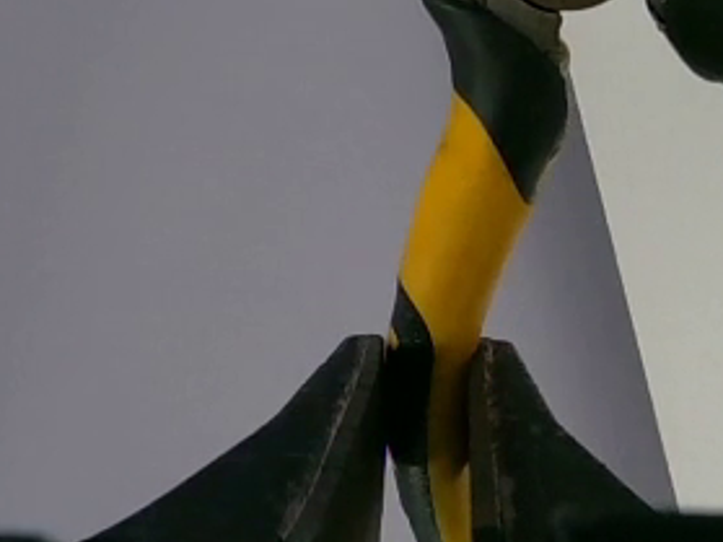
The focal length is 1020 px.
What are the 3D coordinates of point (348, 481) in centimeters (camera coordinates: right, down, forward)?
(-0.1, 2.0, 10.0)

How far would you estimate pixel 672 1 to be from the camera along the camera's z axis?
0.345ft

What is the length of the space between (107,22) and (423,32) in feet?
0.374

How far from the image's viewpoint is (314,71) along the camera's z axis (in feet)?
1.151

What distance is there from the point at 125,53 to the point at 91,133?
2.7 cm

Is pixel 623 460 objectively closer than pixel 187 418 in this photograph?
No

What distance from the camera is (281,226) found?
1.149ft

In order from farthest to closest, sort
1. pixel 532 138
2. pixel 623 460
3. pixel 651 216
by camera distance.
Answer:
pixel 623 460
pixel 651 216
pixel 532 138

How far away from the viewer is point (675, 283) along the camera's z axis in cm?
35.9

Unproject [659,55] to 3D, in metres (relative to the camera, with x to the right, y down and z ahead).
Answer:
(0.097, -0.070, 0.322)

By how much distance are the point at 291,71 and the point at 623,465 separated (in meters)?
0.222

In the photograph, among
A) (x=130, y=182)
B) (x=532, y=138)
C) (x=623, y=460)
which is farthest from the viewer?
(x=623, y=460)

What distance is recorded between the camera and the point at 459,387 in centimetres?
13.3

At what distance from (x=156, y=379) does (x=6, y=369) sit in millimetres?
46

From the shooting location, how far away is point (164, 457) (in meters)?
0.339

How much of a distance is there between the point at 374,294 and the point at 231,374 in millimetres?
60

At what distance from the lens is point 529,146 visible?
113 millimetres

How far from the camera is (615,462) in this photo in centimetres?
43.1

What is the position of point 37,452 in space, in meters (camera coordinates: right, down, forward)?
(-0.097, 0.055, 0.319)

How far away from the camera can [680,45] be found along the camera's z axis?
0.109 m

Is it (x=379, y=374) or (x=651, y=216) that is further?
(x=651, y=216)

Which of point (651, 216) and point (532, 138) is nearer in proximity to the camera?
point (532, 138)

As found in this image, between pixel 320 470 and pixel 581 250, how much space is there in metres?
0.322
